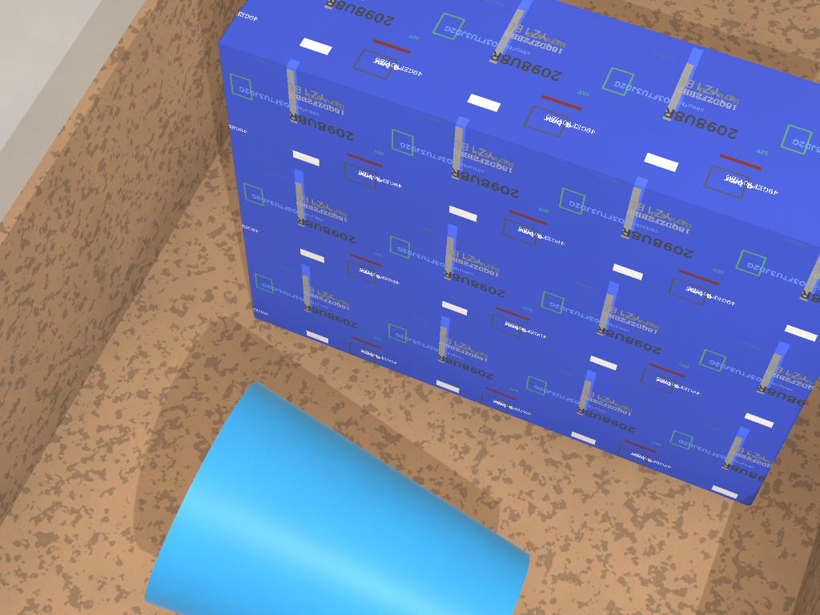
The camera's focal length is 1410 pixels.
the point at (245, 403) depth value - 46 cm.
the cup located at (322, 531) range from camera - 44 cm.
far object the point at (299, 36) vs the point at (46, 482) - The point at (46, 482).
